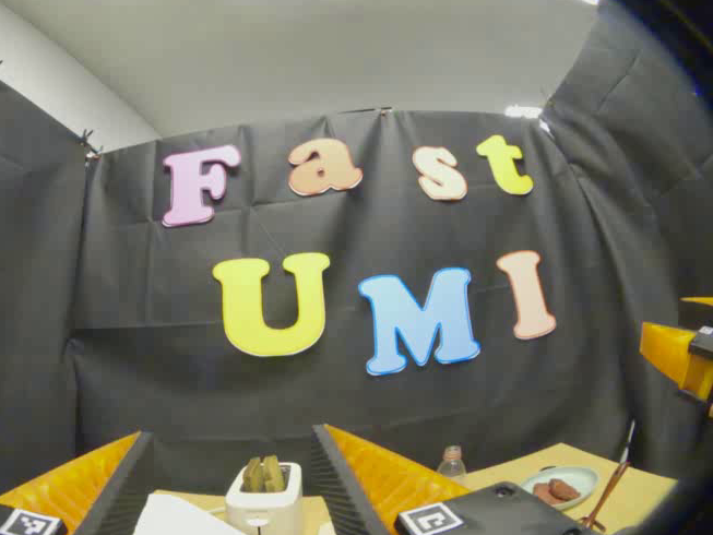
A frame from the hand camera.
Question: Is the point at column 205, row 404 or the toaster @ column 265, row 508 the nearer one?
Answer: The closer one is the toaster @ column 265, row 508.

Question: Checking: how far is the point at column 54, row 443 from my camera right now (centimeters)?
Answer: 63 centimeters from the camera.

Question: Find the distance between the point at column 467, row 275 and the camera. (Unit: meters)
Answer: 1.01 meters.

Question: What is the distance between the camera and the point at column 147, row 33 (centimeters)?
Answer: It's roughly 171 centimeters from the lens.

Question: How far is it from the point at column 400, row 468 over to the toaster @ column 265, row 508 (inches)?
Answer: My estimate is 22 inches.

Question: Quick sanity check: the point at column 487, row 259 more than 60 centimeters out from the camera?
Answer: yes

